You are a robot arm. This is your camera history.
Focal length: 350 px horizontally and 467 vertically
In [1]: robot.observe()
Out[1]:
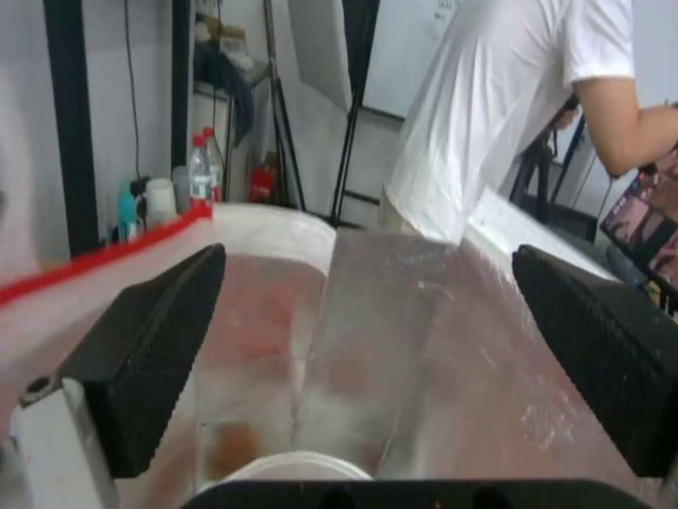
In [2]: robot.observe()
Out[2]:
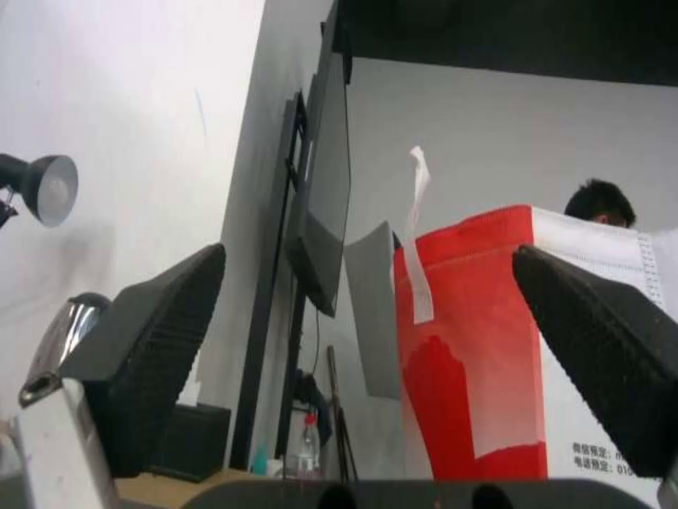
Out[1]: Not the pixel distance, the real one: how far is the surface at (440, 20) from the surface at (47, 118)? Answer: 2124 mm
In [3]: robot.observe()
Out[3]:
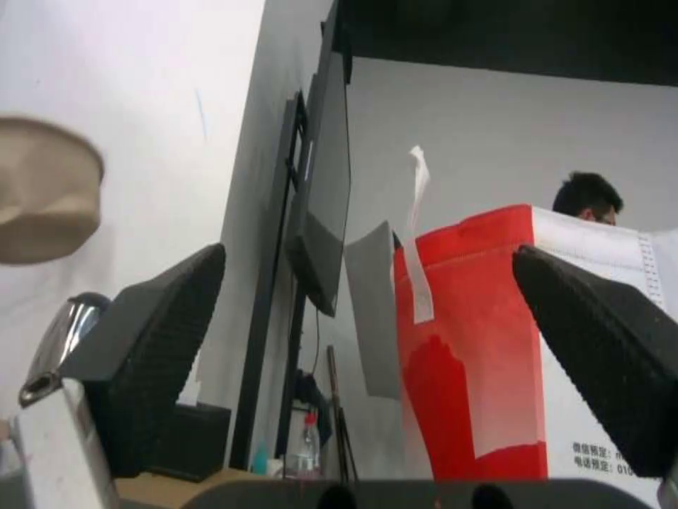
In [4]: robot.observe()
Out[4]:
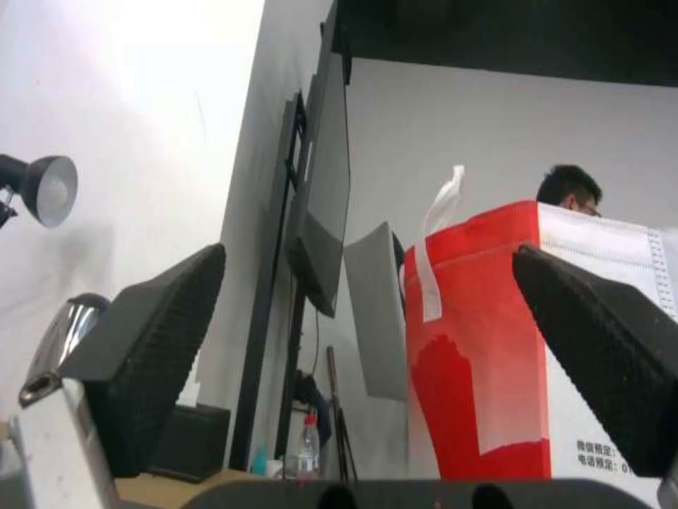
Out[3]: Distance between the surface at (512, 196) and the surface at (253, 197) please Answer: 2304 mm
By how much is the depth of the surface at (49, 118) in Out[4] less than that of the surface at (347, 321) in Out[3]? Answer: 1762 mm
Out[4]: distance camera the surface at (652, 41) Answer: 2693 mm
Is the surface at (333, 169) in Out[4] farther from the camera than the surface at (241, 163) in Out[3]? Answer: yes
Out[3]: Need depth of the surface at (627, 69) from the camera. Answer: 2716 mm
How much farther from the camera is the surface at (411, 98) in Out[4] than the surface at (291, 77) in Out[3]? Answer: 1628 mm
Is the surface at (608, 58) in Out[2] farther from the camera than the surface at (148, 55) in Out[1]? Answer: yes
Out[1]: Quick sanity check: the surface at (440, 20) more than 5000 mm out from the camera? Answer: no
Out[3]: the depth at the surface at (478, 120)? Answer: 2797 mm
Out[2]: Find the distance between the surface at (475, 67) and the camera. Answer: 2919 mm
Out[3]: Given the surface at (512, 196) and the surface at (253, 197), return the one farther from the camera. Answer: the surface at (512, 196)
